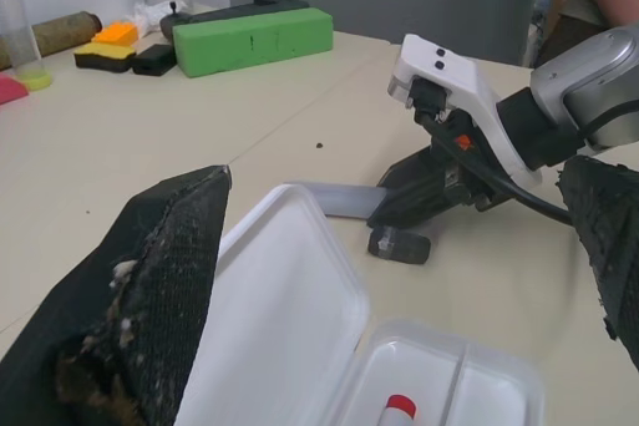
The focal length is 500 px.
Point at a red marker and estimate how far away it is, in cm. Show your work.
Position in the image: (399, 414)
Opposite edges: (383, 414), (414, 414)
Span in the image = 414 - 383 = 31 px
True span: about 1.4 cm
Depth = focal length * true span / span in the image = 500 * 1.4 / 31 = 22.6 cm
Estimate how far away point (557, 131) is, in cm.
26.0
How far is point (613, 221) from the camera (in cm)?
8.3
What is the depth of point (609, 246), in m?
0.084
